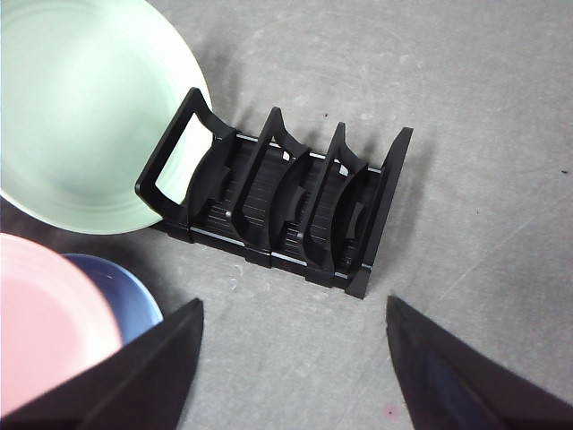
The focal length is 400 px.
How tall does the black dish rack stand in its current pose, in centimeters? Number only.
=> 7.8
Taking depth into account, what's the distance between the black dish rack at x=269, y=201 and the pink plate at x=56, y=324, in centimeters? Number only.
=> 18.8
